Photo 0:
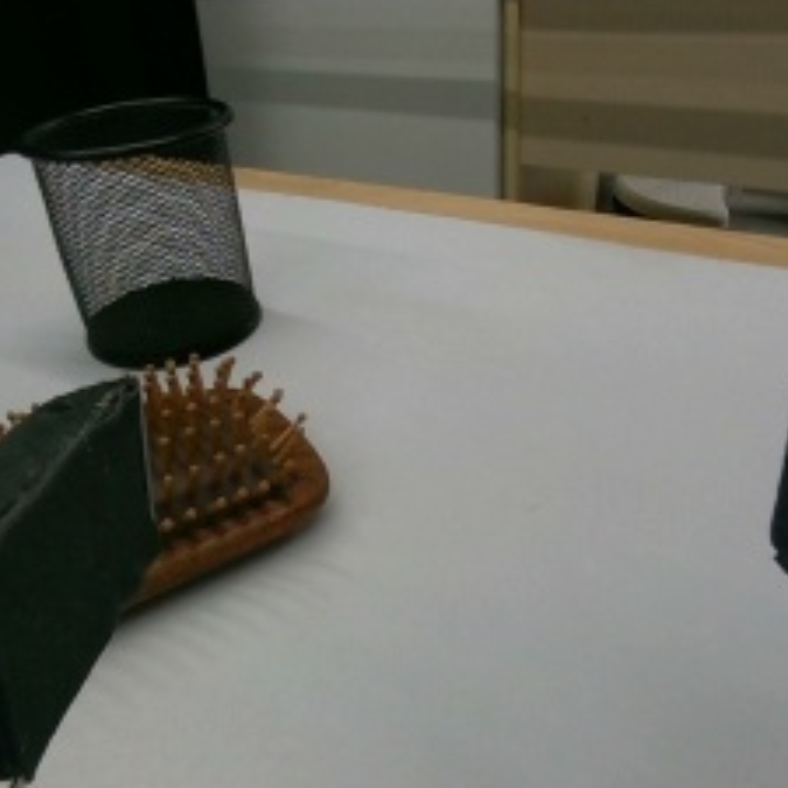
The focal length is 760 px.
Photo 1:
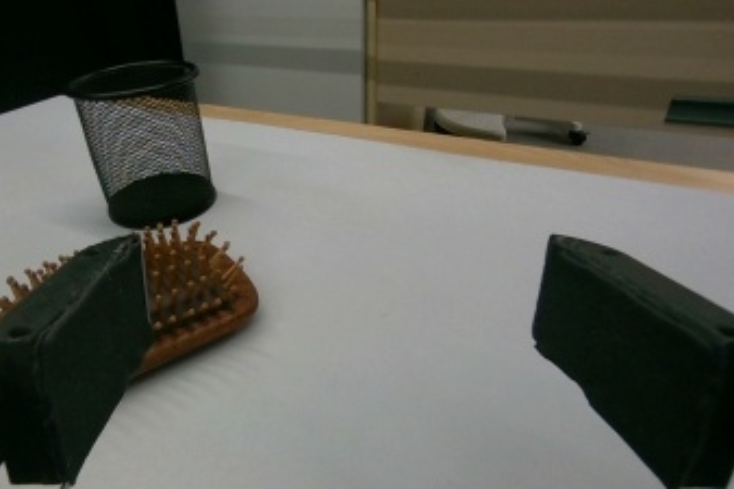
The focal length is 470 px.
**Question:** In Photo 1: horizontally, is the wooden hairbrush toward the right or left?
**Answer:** Left.

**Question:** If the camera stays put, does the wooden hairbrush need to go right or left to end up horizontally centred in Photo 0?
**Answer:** Right.

